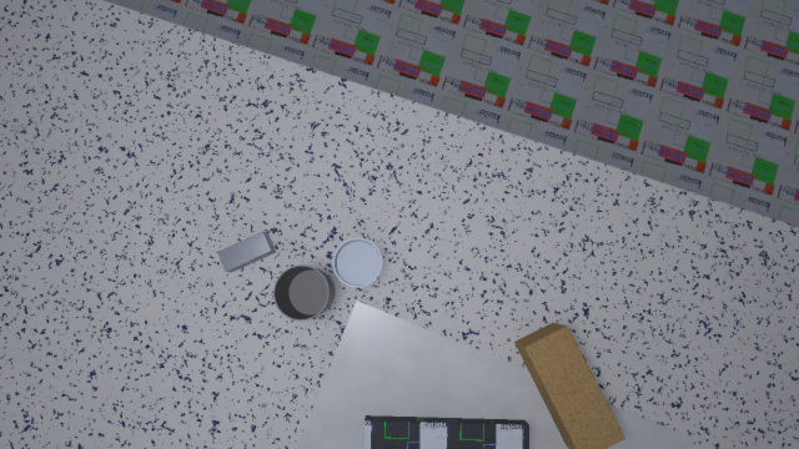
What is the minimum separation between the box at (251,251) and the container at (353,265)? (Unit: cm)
7.4 centimeters
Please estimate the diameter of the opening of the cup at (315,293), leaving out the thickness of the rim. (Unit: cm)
5.8 centimeters
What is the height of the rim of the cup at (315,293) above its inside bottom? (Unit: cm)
6.9 centimeters
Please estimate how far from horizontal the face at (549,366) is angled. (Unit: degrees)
0°
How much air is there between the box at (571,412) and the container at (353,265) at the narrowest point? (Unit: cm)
18.3 centimeters
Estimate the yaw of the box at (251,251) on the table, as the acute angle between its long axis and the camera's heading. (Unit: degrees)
66°
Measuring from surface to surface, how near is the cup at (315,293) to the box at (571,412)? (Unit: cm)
22.5 centimeters
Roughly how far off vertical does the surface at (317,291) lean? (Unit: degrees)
90°
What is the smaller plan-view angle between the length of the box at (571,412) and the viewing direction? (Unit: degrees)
26°
